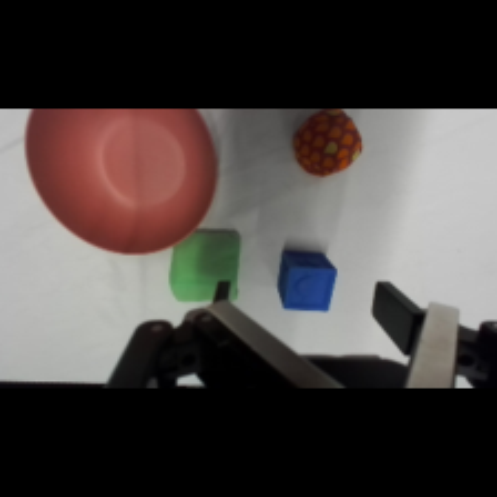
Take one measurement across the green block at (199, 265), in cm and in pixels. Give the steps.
True size ≈ 7.7 cm
Edges: (171, 265), (238, 265)
Size in pixels = 238 - 171 = 67 px
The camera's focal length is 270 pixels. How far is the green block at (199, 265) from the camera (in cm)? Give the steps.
Depth = focal length × true size / size in pixels = 270 × 7.7 / 67 = 31.0 cm
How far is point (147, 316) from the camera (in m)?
0.372
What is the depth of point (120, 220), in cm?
31.0
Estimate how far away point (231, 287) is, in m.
0.317
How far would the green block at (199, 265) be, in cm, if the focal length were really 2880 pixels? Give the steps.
Depth = focal length × true size / size in pixels = 2880 × 7.7 / 67 = 331.0 cm
